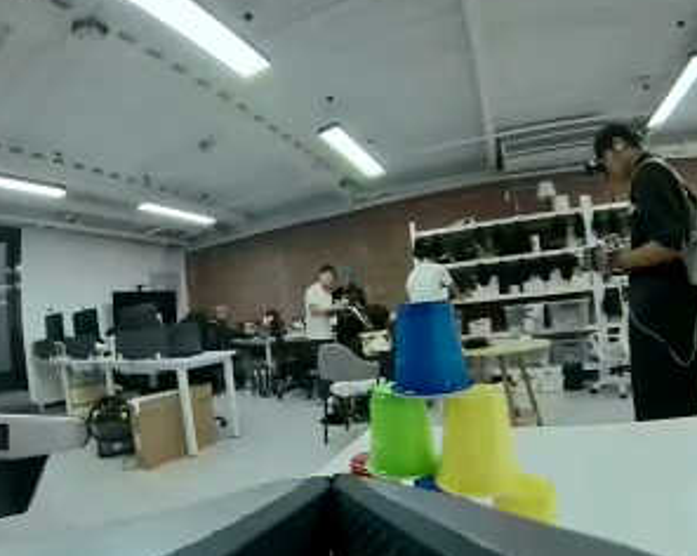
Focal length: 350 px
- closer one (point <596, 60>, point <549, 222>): Point <596, 60>
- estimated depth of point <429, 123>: 3.66 meters
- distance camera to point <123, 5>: 1.64 meters
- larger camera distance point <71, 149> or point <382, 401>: Point <71, 149>
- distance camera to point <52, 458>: 2.25 meters
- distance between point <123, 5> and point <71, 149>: 2.03 meters
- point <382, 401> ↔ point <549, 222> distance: 4.12 meters
